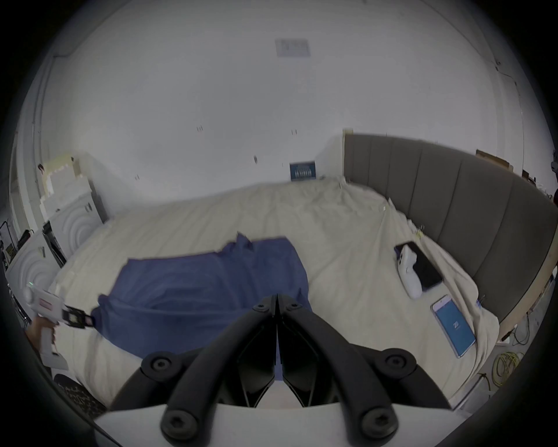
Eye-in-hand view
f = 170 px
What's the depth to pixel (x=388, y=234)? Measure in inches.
16.9
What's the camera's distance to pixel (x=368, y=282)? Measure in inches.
12.7
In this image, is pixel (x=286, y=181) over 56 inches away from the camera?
nope
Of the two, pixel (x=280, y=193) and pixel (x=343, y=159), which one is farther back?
pixel (x=343, y=159)
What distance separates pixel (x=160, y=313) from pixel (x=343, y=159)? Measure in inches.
46.7
